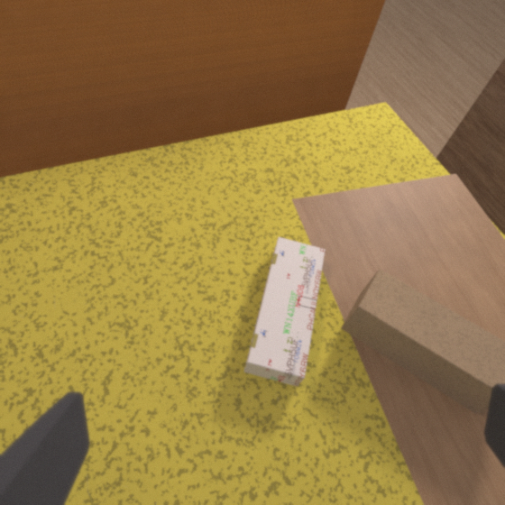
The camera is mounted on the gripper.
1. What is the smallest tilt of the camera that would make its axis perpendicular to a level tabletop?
33 deg
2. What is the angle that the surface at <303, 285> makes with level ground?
0 deg
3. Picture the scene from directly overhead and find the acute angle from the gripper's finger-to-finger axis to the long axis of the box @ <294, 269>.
75 deg
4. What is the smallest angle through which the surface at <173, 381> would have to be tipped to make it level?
0 deg
